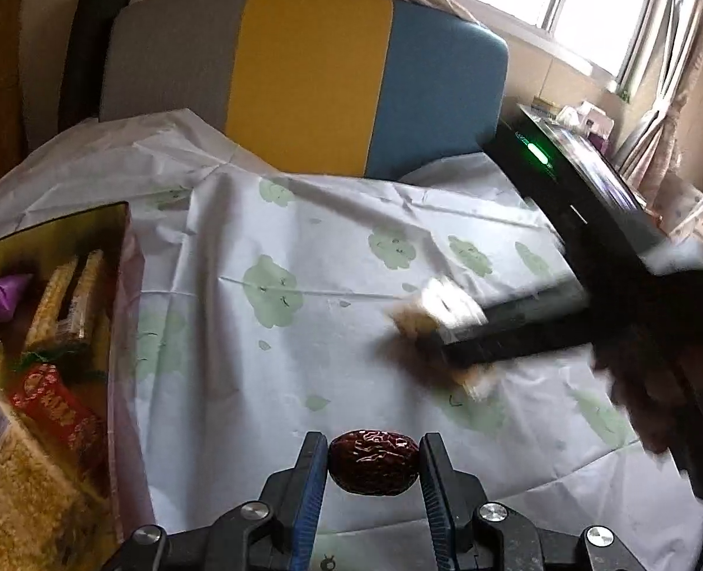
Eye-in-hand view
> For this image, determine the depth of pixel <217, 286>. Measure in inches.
About 9.4 inches
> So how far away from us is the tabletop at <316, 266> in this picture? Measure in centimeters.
About 28.8 centimeters
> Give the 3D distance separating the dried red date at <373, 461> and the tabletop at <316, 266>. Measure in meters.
About 0.199 meters
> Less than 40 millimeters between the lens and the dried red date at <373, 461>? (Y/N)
N
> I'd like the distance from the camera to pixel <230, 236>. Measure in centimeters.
About 28.4 centimeters
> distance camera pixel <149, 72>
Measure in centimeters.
About 70.3 centimeters
